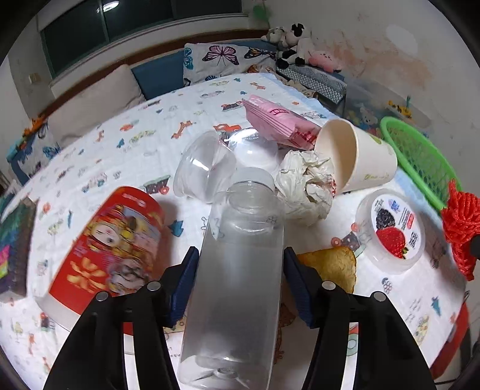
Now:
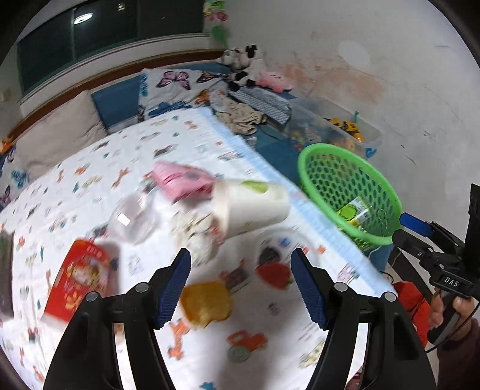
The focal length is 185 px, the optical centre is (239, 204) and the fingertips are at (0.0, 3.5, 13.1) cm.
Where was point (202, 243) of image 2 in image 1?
[324, 193]
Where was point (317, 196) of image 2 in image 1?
[406, 163]
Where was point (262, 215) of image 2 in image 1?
[380, 169]
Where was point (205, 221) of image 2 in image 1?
[327, 166]
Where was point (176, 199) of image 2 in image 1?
[291, 134]
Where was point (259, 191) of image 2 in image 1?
[376, 141]
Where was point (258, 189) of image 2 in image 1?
[374, 139]
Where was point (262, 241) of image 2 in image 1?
[375, 202]
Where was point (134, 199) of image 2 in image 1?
[215, 139]
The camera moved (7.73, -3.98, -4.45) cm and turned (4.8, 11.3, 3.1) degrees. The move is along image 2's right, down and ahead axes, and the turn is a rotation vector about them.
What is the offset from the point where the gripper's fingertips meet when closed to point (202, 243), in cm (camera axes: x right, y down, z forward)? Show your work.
Same point in image 1: (324, 193)
Lens distortion: small
Without the rotation = (324, 193) rotated by (-4.8, -11.3, -3.1) degrees = (283, 205)
Parallax in x = 283 - 202 = 81 px
Pixels from centre = 283 - 239 = 44 px
Depth = (focal length * move right - pixels from centre * move ahead) / parallax = (185 * 7.73 - 44 * (-4.45)) / 81 = (1430.05 - (-195.8)) / 81 = 1625.85 / 81 = 20.1 cm
Right of the camera ≈ -4.1 cm
Down from the camera ≈ 4.4 cm
From the fingertips = (right, down, depth) - fingertips = (-4.1, 4.4, 20.1) - (0.0, 3.5, 13.1) = (-4.1, 0.9, 7.0) cm
Between the fingers? no
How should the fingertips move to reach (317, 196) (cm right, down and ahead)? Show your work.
Same point in image 1: (406, 163)
Lens distortion: too large to triangulate
Estimated depth ≈ 26.8 cm
Right of the camera ≈ 12.0 cm
Down from the camera ≈ -1.2 cm
From the fingertips = (right, down, depth) - fingertips = (12.0, -1.2, 26.8) - (0.0, 3.5, 13.1) = (12.0, -4.7, 13.7) cm
Between the fingers? no
